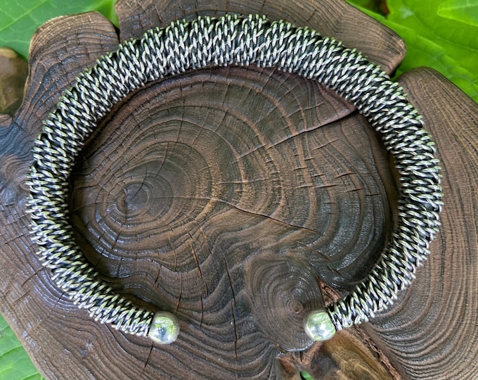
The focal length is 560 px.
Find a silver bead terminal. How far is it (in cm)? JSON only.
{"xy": [319, 325], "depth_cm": 9.0}
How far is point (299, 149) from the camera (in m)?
0.099
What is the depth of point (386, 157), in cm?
9.8
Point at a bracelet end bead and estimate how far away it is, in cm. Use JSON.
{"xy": [164, 328], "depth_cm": 9.2}
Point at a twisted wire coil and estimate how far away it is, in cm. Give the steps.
Position in the image: (233, 51)
Edge pixels: (33, 153), (432, 147)
Size in the image = √((432 - 33)² + (153 - 147)²) = 399 px
Real size ≈ 6.8 cm
Depth = focal length · real size / size in the image = 560 · 6.8 / 399 = 9.5 cm
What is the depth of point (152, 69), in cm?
9.8
